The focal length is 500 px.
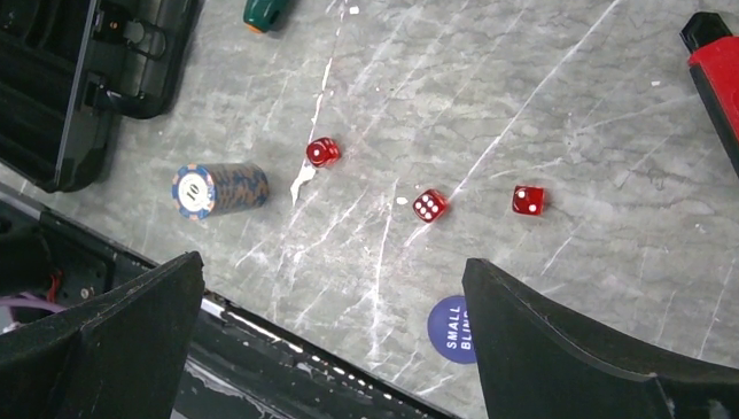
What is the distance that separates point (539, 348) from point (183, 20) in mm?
409

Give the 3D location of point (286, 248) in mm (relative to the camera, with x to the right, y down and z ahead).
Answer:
(-68, 32, 403)

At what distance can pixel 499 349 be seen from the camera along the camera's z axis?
114mm

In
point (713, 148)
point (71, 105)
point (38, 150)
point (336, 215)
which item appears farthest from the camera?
point (38, 150)

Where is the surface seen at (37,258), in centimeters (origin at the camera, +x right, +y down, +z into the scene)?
(-33.0, 4.9, 47.9)

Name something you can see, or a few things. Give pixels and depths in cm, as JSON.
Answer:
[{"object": "blue round button", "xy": [450, 326], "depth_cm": 35.4}]

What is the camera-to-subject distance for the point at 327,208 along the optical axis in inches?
15.15

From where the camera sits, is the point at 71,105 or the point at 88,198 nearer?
the point at 71,105

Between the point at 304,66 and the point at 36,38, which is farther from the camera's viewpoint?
the point at 36,38

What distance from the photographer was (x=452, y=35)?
1.104ft

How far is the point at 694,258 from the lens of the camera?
0.297m

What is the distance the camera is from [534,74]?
32.0 cm

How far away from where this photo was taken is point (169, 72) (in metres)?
0.416

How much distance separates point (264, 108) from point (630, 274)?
0.287 meters

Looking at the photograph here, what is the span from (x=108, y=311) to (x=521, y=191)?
26.5 cm

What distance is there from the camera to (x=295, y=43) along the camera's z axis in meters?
0.381

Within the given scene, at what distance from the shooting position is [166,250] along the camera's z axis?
1.484ft

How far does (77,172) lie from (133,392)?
1.350 ft
